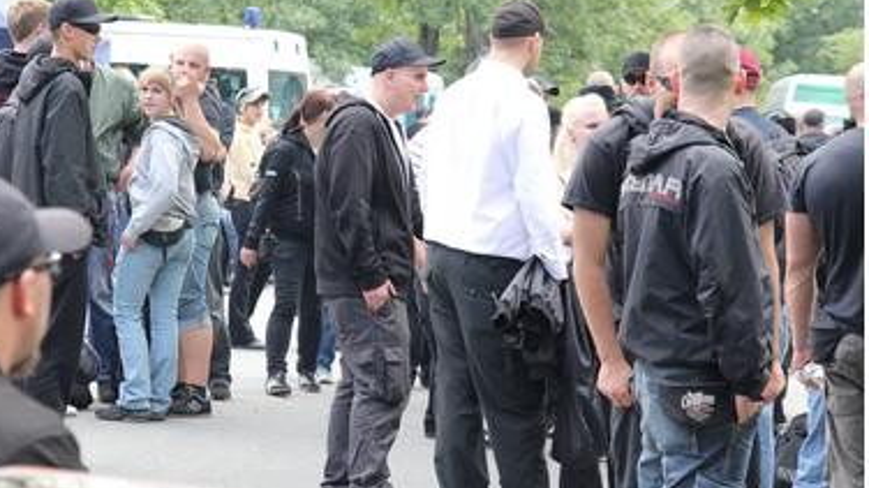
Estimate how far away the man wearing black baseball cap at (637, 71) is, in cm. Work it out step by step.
Edges: (636, 51), (633, 97)
Physical size ≈ 23.4 cm
Size in pixels = √((636 - 633)² + (97 - 51)²) = 46 px
Focal length ≈ 2460 px
Depth = focal length × physical size / size in pixels = 2460 × 23.4 / 46 = 1251.4 cm
